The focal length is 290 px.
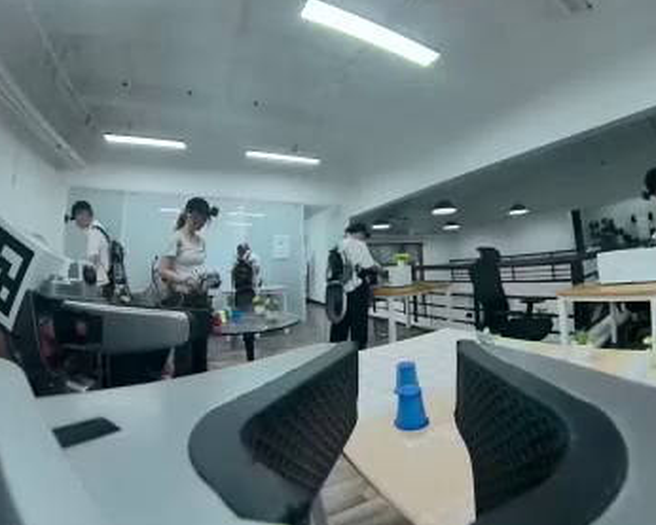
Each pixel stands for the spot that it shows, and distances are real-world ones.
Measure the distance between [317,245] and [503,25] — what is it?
16.287 ft

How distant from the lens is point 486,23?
6.857 ft

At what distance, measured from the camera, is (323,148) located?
223.64 inches

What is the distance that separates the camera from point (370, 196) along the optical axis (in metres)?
5.483

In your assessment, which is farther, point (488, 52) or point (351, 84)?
point (351, 84)

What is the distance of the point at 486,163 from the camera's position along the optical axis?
2.854m

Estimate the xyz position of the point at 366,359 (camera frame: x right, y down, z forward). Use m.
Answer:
(0.131, 0.353, 1.046)

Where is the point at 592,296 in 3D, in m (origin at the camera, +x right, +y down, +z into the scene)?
(1.781, 0.331, 1.479)

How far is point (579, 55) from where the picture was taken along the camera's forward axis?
156.8cm

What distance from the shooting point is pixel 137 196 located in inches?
188.42

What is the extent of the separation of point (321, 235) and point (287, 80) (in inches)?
123.26

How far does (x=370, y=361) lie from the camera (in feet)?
3.342

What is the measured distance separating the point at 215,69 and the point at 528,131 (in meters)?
4.132

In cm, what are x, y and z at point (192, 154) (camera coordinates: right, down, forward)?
(-256.1, -186.1, 503.3)

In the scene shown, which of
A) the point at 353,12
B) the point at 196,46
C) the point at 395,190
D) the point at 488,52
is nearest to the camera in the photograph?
the point at 353,12

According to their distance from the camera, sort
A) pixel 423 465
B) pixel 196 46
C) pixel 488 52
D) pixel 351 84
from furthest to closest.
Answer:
pixel 351 84 → pixel 196 46 → pixel 488 52 → pixel 423 465

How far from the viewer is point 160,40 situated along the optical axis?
285.5 centimetres

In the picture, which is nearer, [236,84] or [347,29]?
[347,29]

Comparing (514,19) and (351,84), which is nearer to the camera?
(514,19)

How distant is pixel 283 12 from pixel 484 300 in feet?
11.585

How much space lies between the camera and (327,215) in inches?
238.15

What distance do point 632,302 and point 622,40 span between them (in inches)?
107.40

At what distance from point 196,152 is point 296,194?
2.047 metres
